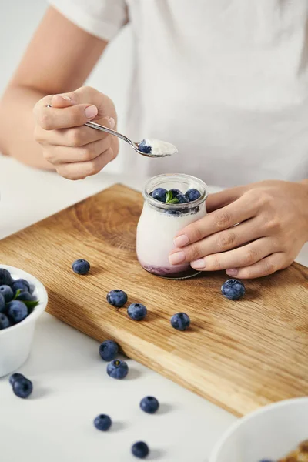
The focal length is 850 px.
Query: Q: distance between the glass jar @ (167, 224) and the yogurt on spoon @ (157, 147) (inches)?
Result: 3
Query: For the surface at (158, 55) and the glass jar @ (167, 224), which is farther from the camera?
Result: surface at (158, 55)
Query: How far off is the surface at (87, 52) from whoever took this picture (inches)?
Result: 38
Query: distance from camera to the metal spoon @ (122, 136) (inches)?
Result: 30
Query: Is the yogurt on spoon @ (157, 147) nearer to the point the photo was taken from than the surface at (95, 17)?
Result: Yep
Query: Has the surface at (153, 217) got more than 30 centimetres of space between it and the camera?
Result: Yep
